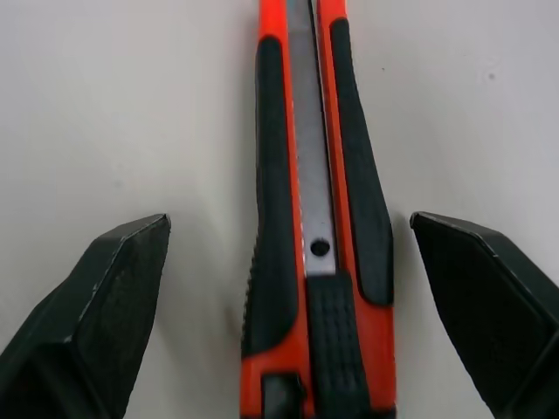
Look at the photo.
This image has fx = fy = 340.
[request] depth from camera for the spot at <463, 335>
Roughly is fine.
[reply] 0.08 meters
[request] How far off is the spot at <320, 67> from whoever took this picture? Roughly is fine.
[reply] 0.10 meters
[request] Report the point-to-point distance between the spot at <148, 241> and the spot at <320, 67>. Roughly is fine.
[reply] 0.07 meters
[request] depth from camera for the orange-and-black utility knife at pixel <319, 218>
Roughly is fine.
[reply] 0.09 meters
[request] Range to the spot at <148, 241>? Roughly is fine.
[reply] 0.08 meters
